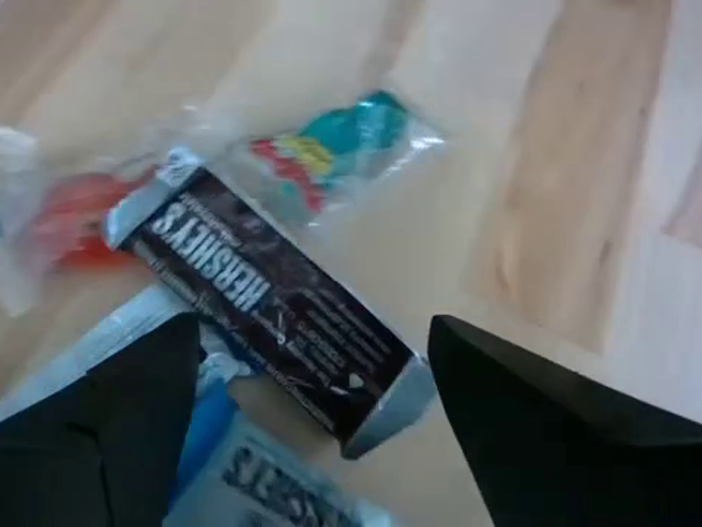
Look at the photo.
For a loop over y counting up from 0 in top-left-origin pixel coordinates, which is reached first, the blue-and-white packet at 255,476 or the dark brown bar at 272,316?
Answer: The dark brown bar.
Treating the image as a 2D array with row 0 at the bottom, is the dark brown bar at 272,316 in a higher-numbered row than the blue-and-white packet at 255,476?
Answer: Yes.
